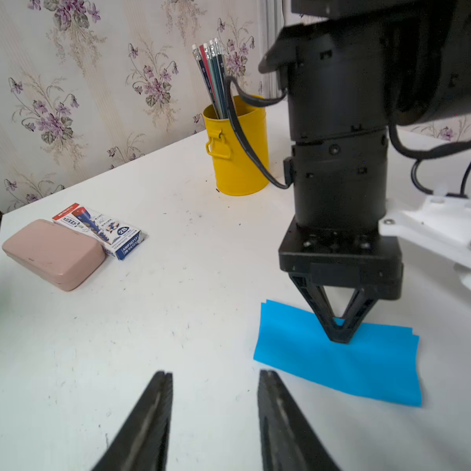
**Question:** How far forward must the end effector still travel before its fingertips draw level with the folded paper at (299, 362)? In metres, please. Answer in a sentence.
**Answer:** For the fingertips to be even with the folded paper at (299, 362), the arm must advance 0.093 m.

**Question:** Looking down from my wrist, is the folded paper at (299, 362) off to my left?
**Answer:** no

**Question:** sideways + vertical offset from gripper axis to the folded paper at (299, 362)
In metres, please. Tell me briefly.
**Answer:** The gripper should go 0.074 m right and 0.104 m down.

